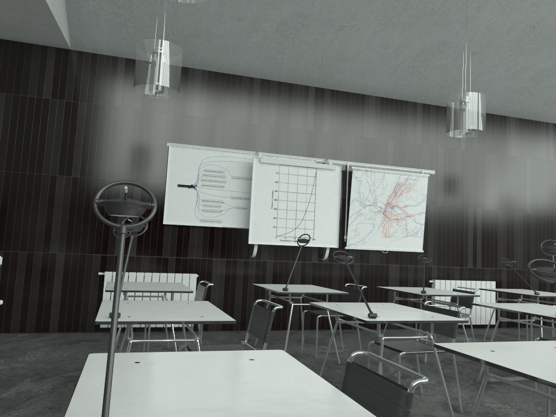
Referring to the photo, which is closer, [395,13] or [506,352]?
[506,352]

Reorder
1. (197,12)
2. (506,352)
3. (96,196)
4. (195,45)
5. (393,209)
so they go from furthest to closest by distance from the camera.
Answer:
(393,209) > (195,45) > (197,12) > (506,352) > (96,196)

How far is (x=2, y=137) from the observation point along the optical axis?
5333mm

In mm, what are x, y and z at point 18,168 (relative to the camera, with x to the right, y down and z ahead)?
(-2886, -449, 5348)

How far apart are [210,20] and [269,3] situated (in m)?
0.69

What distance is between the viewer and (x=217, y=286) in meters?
5.93

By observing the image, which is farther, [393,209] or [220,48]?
[393,209]

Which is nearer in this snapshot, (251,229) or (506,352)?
(506,352)

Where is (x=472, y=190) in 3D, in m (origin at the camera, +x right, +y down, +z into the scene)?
(2.90, -0.27, 7.19)

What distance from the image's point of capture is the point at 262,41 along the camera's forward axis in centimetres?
570

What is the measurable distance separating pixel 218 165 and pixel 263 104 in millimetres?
1052

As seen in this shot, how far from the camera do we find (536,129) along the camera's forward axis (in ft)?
25.2

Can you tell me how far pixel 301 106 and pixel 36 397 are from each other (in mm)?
4626

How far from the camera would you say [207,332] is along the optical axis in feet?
19.0

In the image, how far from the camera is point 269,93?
20.9 feet

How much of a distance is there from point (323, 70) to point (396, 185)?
6.06 feet

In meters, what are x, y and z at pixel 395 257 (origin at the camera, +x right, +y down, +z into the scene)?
(1.63, 0.68, 6.71)

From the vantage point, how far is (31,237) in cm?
533

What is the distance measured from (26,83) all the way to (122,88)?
104 cm

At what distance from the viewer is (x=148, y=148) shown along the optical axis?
5802 millimetres

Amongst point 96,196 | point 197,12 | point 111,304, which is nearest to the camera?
point 96,196

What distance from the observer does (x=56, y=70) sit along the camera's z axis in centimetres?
559

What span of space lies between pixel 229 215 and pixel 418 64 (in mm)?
3111
